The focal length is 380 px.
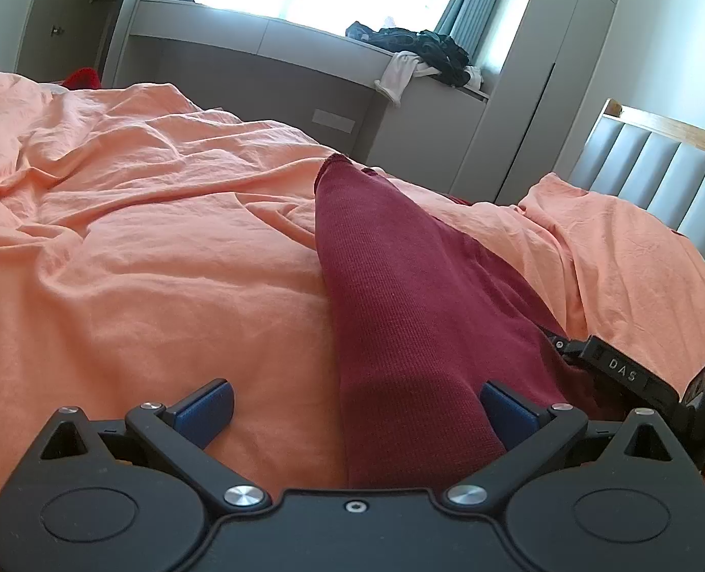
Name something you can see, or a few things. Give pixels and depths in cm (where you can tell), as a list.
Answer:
- orange bed cover [123, 258]: 18.5 cm
- dark red knit garment [403, 310]
- padded grey headboard [668, 188]: 88.4 cm
- window ledge [300, 39]

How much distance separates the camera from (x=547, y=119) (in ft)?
5.548

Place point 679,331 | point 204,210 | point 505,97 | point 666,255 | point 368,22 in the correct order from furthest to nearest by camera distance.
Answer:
point 368,22 > point 505,97 > point 666,255 > point 679,331 > point 204,210

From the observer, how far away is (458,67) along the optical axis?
1.540 metres

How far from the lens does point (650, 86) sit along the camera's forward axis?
3.864 ft

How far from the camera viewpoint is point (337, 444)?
145 mm

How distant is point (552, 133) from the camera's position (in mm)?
1729

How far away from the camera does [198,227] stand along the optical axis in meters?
0.248

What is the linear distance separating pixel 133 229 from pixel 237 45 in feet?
5.362

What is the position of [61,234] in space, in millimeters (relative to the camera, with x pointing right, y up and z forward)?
(-182, 33, 185)

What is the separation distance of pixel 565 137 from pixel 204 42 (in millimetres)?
1899

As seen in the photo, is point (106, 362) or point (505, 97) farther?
point (505, 97)

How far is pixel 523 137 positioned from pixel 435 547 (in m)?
2.074

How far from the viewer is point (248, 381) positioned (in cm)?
15.1

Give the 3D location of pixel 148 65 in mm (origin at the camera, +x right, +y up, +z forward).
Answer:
(-1120, 1214, 1615)

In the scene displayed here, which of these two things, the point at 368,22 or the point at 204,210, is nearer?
the point at 204,210

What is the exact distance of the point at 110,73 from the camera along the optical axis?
4.205 feet

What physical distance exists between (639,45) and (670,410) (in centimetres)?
208.7
